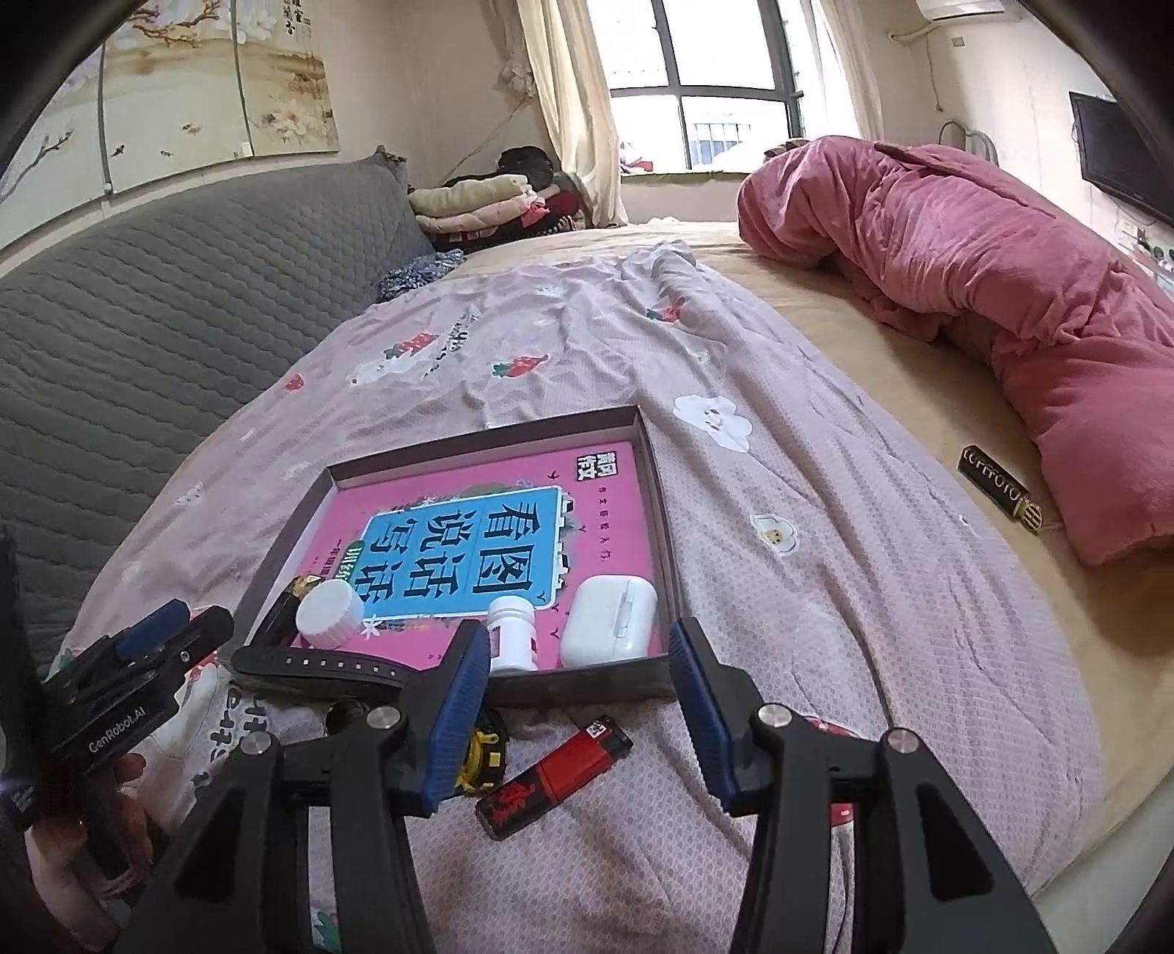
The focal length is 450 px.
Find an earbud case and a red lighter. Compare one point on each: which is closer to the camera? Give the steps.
Earbud case: pixel (610, 621), depth ≈ 21.5 cm
Red lighter: pixel (558, 771), depth ≈ 18.5 cm
Compare the depths: 18.5 < 21.5
Closer: red lighter
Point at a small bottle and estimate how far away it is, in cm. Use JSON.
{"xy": [511, 635], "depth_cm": 21.3}
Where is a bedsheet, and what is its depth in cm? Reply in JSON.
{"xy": [808, 514], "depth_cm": 28.3}
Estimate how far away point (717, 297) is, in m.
0.56
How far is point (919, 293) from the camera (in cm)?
39.6
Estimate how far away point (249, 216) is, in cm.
70.2
